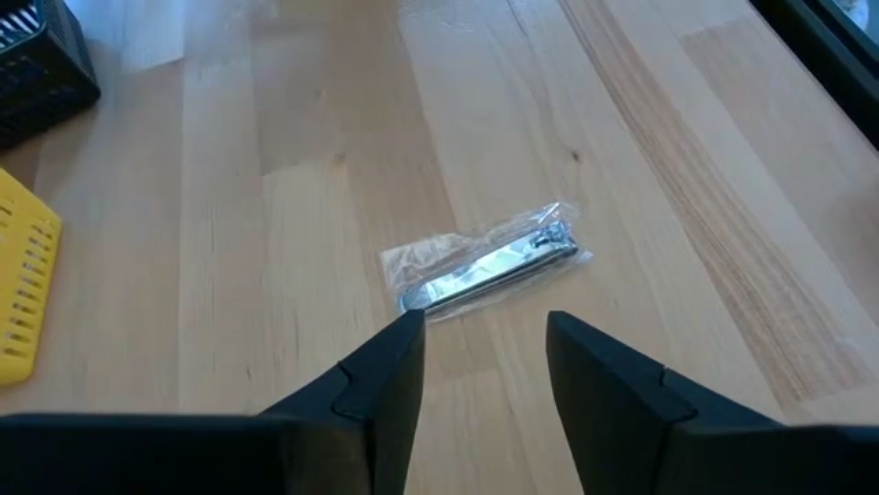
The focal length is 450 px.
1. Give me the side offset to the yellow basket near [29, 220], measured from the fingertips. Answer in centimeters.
Best guess: 22 cm to the left.
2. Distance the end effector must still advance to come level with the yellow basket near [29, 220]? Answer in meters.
Around 0.11 m forward.
